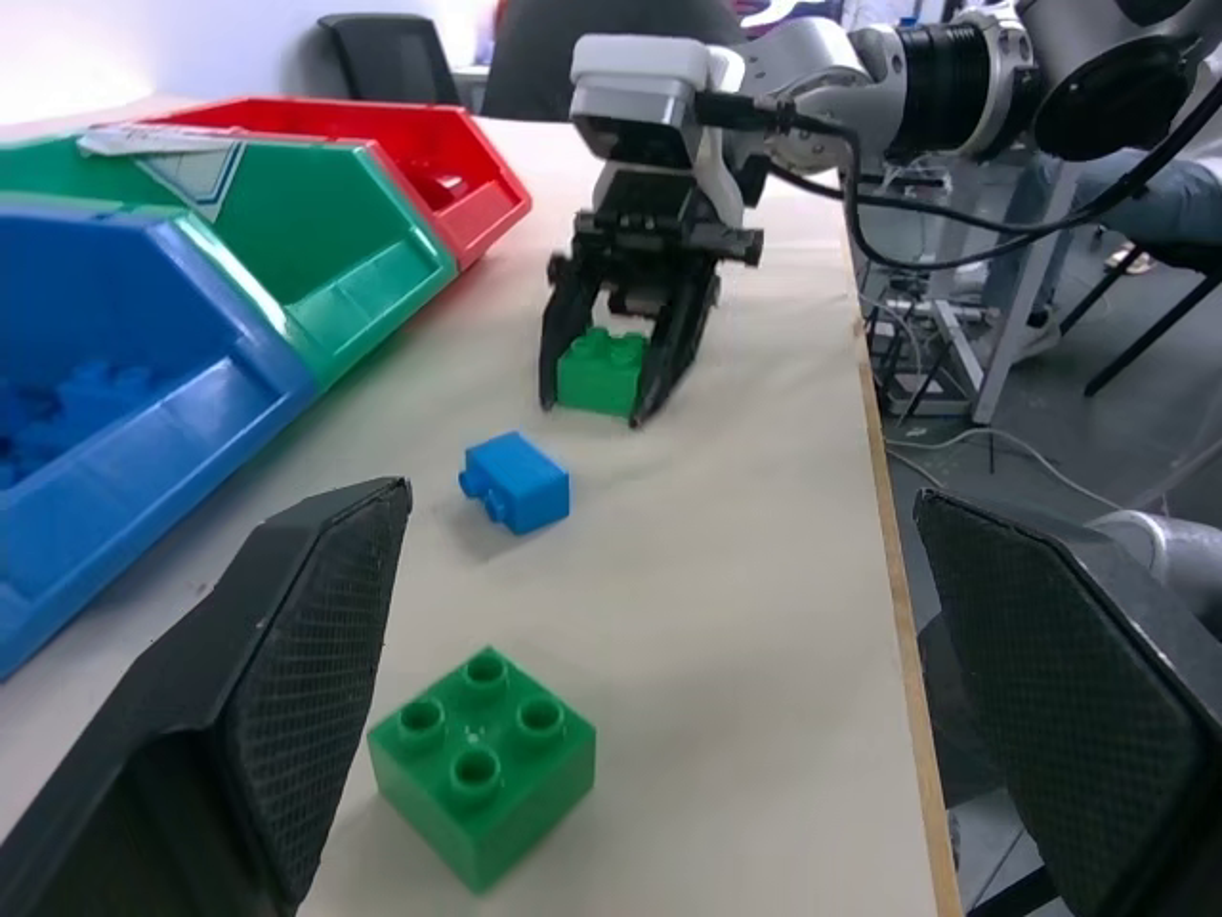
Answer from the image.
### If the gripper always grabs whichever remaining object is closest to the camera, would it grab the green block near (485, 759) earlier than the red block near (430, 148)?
yes

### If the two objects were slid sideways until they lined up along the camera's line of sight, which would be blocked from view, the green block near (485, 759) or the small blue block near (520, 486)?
the small blue block

